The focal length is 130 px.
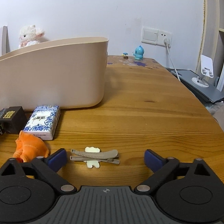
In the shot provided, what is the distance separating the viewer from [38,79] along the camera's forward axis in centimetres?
17.2

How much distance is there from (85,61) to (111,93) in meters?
0.13

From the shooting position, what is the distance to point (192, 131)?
196 mm

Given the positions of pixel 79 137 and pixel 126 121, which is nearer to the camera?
pixel 79 137

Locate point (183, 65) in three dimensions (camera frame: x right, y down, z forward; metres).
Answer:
(0.441, -0.295, 0.668)

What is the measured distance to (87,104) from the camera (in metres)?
0.22

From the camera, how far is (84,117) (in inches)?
8.46

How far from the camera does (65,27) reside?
0.53 metres

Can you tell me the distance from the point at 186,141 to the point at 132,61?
462mm

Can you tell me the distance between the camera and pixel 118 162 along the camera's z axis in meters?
0.14

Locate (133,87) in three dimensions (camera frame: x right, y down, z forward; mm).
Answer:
(53, -61, 317)

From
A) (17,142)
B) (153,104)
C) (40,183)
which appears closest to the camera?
(40,183)

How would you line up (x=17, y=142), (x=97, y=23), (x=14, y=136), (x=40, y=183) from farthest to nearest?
(x=97, y=23)
(x=14, y=136)
(x=17, y=142)
(x=40, y=183)

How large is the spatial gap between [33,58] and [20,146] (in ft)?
0.40

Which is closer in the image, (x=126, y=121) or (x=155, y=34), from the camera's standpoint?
(x=126, y=121)

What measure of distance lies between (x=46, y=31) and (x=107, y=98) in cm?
59.0

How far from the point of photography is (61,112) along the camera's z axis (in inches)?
8.75

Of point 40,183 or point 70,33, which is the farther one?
point 70,33

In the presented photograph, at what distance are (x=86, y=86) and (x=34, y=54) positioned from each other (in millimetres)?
95

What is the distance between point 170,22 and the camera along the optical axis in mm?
523

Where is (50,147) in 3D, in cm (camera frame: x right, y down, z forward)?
(-8.4, 4.8, 15.7)

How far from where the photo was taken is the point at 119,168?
140 mm

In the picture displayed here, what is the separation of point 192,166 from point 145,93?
0.24 metres
